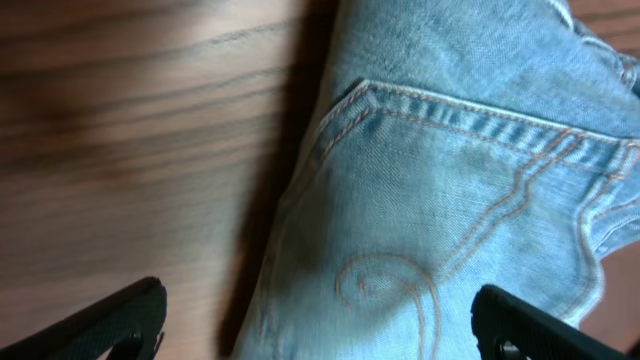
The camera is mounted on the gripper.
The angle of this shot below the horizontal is 55 deg.
